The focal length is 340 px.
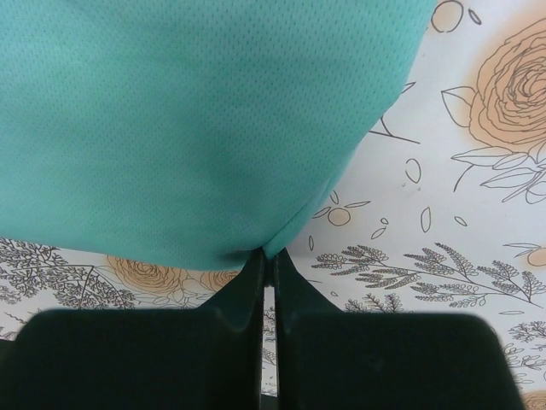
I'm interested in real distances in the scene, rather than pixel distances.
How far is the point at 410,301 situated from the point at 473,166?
77 mm

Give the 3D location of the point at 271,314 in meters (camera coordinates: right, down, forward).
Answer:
(0.000, 0.023, 0.074)

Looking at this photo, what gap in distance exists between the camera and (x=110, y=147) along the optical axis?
0.369ft

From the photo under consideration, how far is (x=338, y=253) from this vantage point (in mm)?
149

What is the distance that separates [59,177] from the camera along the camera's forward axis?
120 mm

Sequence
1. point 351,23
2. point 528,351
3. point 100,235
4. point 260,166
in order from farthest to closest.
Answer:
point 528,351 → point 100,235 → point 260,166 → point 351,23

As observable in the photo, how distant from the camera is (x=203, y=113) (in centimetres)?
10.5

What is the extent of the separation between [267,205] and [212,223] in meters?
0.02

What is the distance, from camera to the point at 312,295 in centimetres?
8.9

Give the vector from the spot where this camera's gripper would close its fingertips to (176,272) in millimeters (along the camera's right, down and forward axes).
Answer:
(-47, 12, 17)

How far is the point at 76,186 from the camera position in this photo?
122 millimetres

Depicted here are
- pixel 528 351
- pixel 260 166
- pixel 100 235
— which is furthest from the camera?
pixel 528 351

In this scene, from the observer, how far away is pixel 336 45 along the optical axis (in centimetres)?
9.1

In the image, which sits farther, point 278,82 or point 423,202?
point 423,202

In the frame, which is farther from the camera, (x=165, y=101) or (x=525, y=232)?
(x=525, y=232)

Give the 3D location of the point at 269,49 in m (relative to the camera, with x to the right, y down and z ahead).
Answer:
(-0.001, -0.044, 0.093)

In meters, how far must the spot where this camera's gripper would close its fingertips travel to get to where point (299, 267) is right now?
0.02

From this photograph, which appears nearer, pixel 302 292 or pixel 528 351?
pixel 302 292

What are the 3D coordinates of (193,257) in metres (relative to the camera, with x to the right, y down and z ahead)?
(-0.034, 0.021, 0.143)

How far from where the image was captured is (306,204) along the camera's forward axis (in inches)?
4.97

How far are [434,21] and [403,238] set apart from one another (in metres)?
0.08

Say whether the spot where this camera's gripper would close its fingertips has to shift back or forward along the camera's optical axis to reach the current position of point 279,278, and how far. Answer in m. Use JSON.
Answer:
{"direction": "back", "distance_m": 0.046}

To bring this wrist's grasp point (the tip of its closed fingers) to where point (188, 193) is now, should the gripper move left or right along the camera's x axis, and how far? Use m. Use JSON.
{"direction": "left", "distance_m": 0.030}

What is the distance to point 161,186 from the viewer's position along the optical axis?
121mm

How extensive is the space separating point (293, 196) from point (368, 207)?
0.03m

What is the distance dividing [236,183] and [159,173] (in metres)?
0.03

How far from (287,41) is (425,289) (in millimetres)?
128
